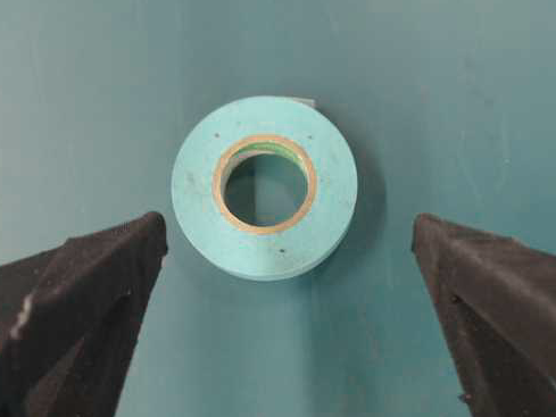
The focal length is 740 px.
- How far does the camera sit from the tape at [265, 186], in millimetres?
= 221
- How far does the camera sit from pixel [164, 191], in millimetres?
= 222
- How far does the camera sit from pixel [56, 85], in millimetres?
= 233
